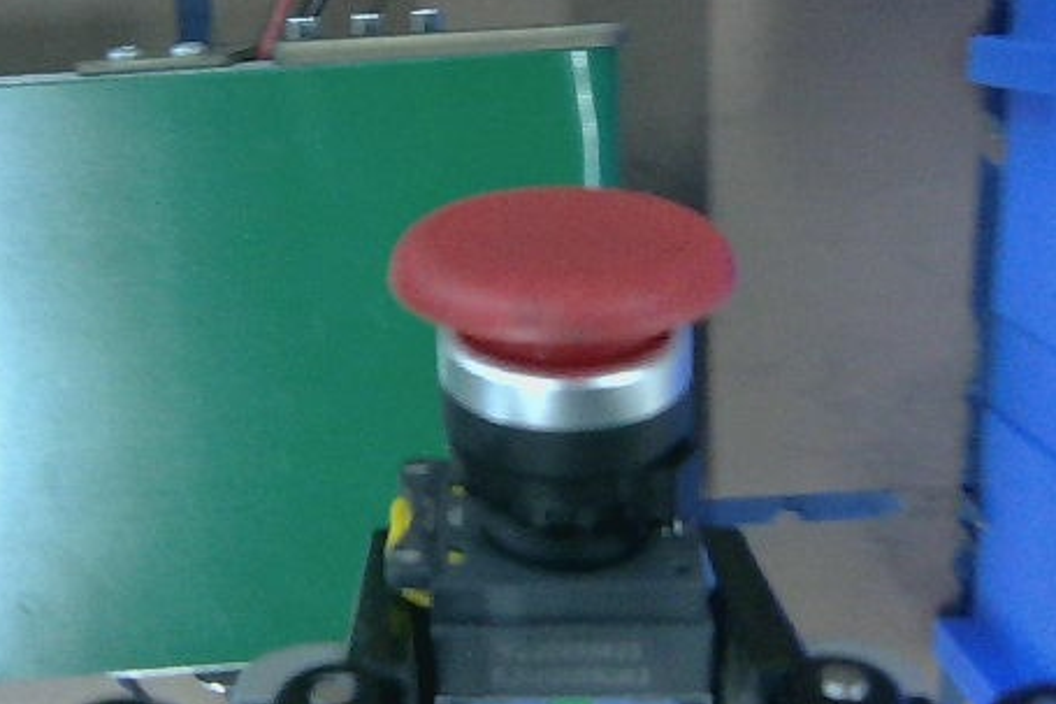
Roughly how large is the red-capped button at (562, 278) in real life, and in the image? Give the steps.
Physical size ~ 4.3 cm
Opposite edges: (391, 278), (734, 278)
Size in the image = 734 - 391 = 343 px
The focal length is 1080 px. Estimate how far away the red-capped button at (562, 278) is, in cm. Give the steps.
Depth = focal length * physical size / size in the image = 1080 * 4.3 / 343 = 13.5 cm
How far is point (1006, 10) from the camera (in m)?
0.320
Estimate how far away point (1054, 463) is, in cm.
30.1
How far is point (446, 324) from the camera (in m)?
0.131
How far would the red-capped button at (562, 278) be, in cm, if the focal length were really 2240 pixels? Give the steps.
Depth = focal length * physical size / size in the image = 2240 * 4.3 / 343 = 28.1 cm
